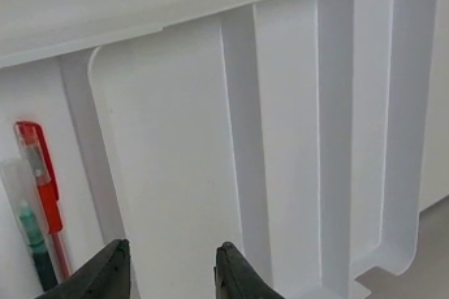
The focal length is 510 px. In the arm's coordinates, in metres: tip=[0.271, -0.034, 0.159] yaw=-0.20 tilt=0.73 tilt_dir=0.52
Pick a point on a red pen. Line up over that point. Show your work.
Red pen: pixel (30, 133)
Spot straight below the gripper: (21, 128)
Error right in the picture ≈ 0.005 m
Error up in the picture ≈ -0.002 m
Picture right, in the arm's axes = (cos(yaw), sin(yaw)) = (cos(-0.20), sin(-0.20)) = (0.980, -0.199)
Picture up, in the arm's axes = (-sin(yaw), cos(yaw)) = (0.199, 0.980)
Move = error right × picture right + error up × picture up = 0.005 × (0.980, -0.199) + (-0.002) × (0.199, 0.980) = (0.005, -0.003) m
Target = tip + move = (0.271, -0.034) + (0.005, -0.003) = (0.276, -0.037) m
Distance to move = √(0.005² + (-0.003)²) = 0.006 m
Lined up already (within 0.02 m)? 0.006 < 0.02, so yes
